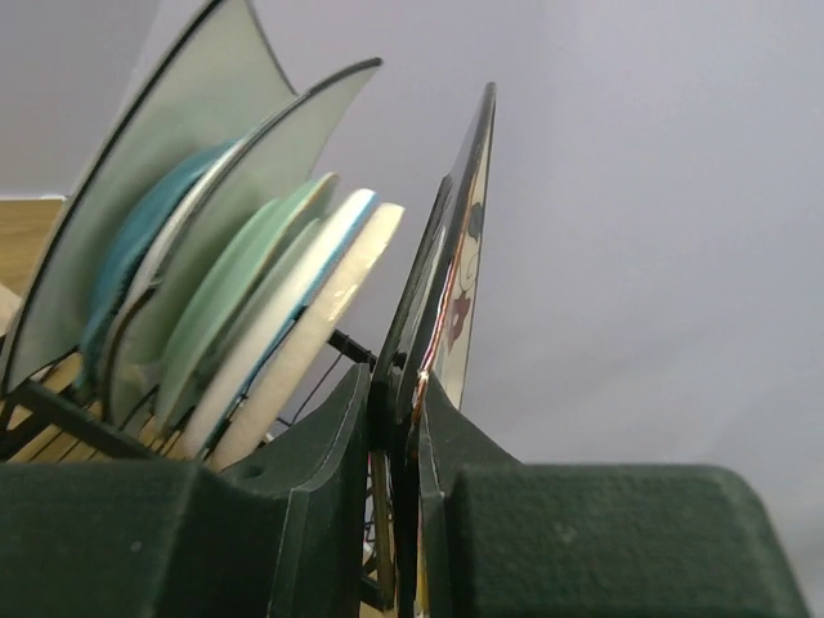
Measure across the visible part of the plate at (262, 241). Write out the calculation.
Real span ≈ 14.1 cm
Edges: (154, 403), (306, 183)
Span in the image = √((306 - 154)² + (403 - 183)²) = 267 px
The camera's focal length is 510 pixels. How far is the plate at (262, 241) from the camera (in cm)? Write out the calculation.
Depth = focal length · real span / span in the image = 510 · 14.1 / 267 = 26.9 cm
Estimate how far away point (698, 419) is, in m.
0.51
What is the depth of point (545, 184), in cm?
50.3
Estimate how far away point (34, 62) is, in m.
0.56
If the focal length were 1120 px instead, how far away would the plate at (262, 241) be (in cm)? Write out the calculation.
Depth = focal length · real span / span in the image = 1120 · 14.1 / 267 = 59.1 cm
